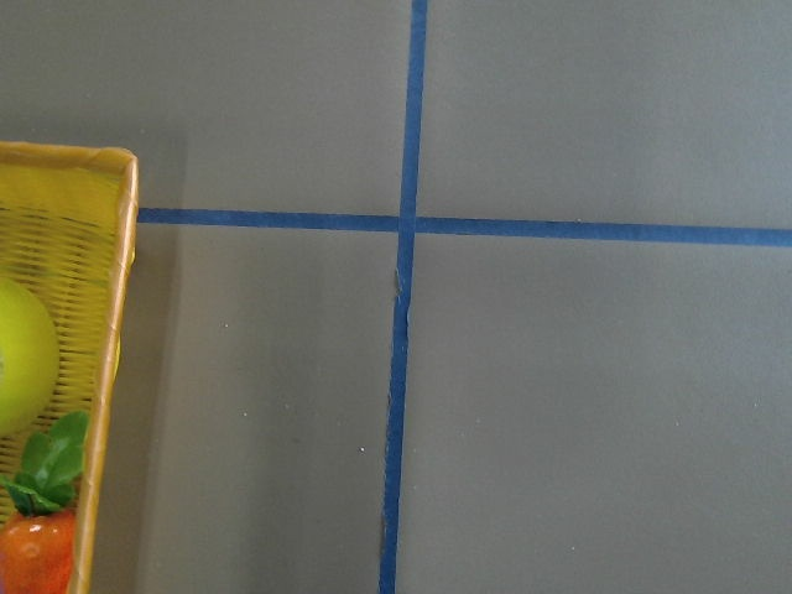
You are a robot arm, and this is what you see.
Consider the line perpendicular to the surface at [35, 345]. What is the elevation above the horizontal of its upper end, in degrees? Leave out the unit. 1
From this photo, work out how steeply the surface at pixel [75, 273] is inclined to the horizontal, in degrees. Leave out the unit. 2
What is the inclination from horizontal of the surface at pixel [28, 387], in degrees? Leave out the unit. 88
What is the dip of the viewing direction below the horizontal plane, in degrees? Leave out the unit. 83
